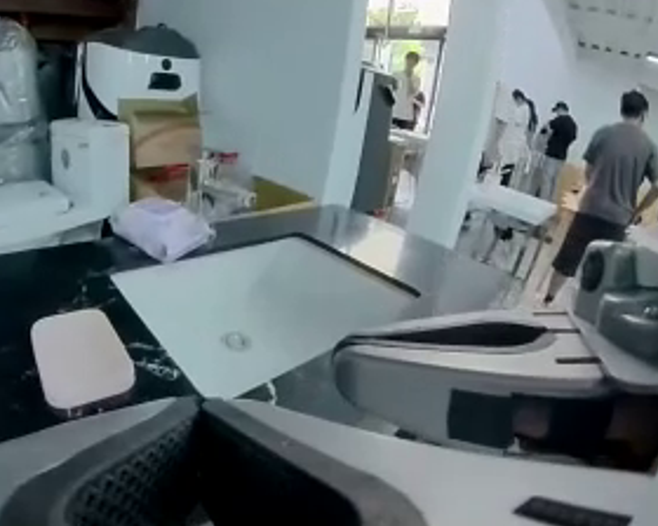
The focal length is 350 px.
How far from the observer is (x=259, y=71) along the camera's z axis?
1.35m

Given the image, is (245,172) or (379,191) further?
(379,191)

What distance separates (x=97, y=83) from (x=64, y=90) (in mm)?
588

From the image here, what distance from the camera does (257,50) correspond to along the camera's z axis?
1.34m

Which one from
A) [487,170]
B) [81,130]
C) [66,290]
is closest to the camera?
[66,290]

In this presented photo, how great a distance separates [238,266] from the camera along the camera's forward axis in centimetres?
61.2

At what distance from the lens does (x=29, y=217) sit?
802 millimetres

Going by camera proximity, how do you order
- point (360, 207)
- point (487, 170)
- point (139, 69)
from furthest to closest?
point (487, 170)
point (360, 207)
point (139, 69)

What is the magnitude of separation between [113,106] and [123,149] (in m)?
0.34

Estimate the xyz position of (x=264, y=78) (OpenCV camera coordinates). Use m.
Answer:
(-0.229, -0.765, 1.354)

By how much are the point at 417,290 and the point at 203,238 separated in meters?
0.39

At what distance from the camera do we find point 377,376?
15.0 cm

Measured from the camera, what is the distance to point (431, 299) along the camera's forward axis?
64.4cm

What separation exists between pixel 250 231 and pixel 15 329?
20.02 inches

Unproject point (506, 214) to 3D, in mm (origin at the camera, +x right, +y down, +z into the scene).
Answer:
(1187, -296, 2424)

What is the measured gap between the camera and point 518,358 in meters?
0.14

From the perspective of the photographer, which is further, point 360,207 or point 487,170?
point 487,170

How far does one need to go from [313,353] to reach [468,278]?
1.514 ft

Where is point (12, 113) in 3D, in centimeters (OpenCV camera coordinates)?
(-116.0, -57.9, 91.2)

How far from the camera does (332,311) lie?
1.808 feet

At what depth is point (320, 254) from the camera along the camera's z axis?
29.37 inches

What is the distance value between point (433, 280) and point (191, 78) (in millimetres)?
1374

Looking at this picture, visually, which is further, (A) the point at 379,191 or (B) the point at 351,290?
(A) the point at 379,191
